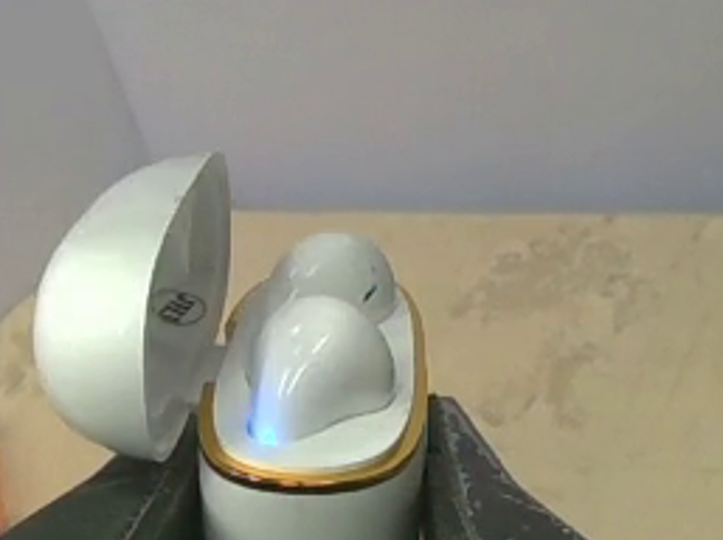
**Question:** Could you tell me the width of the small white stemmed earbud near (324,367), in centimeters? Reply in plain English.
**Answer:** My estimate is 1.4 centimetres.

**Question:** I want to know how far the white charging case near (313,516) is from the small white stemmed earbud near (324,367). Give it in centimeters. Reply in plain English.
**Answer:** Estimated: 1.4 centimetres.

